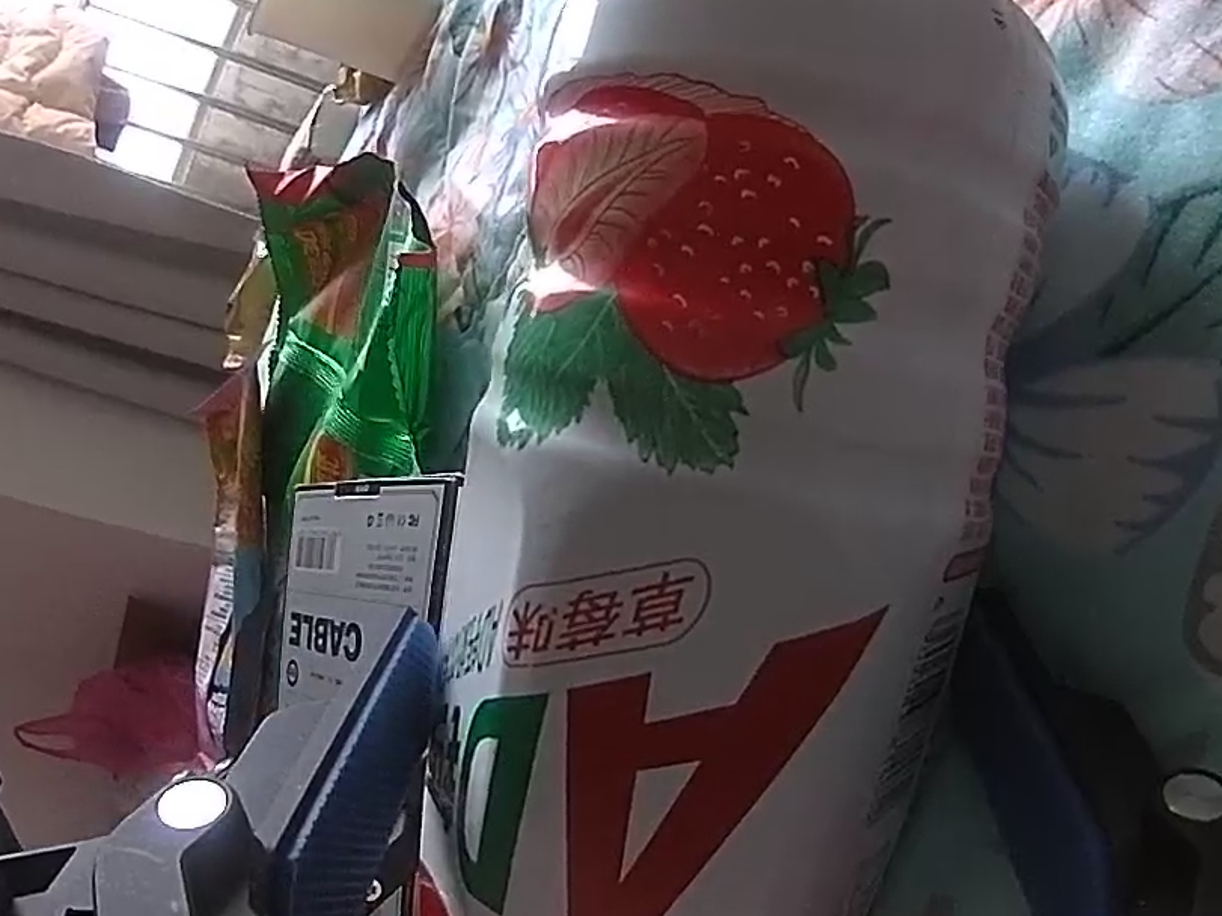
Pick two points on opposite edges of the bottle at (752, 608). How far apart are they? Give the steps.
Physical size ~ 5.0 cm
Opposite edges: (454, 551), (954, 648)
Size in pixels = sqrt((954 - 454)**2 + (648 - 551)**2) = 509 px
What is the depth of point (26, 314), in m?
1.24
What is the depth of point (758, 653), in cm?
8.0
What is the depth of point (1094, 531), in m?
0.10
